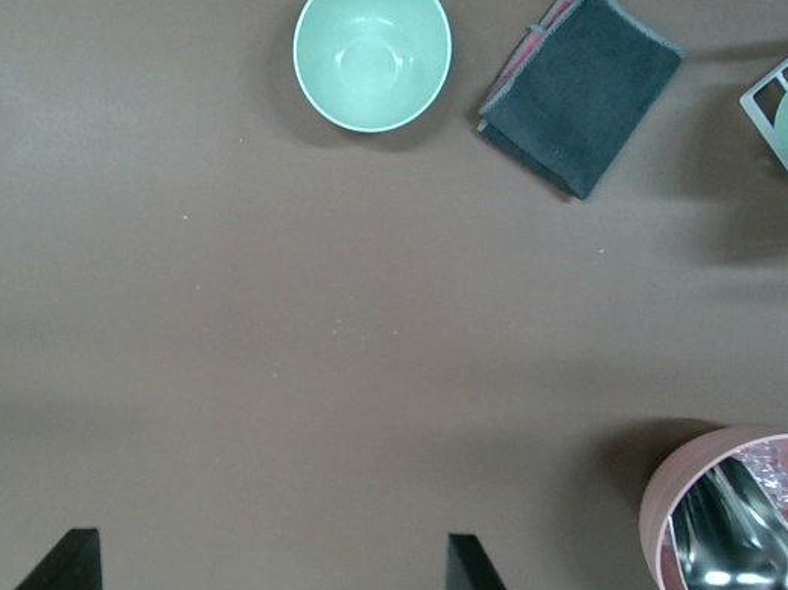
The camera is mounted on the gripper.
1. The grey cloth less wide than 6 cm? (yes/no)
no
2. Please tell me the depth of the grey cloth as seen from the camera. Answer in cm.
The grey cloth sits 48.5 cm from the camera.
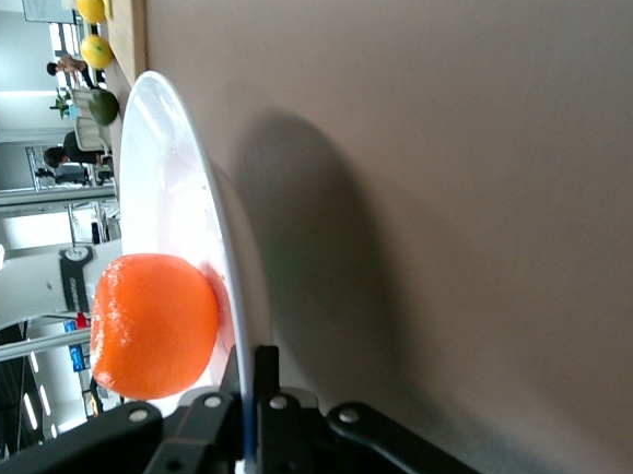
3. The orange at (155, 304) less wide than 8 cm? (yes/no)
yes
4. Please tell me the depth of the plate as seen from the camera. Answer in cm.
The plate sits 26.2 cm from the camera.
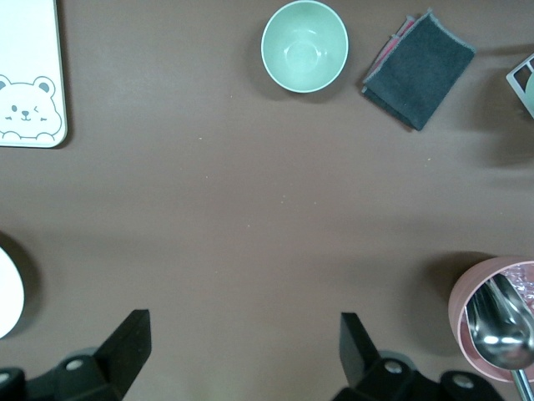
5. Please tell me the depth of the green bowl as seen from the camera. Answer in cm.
The green bowl sits 48.5 cm from the camera.
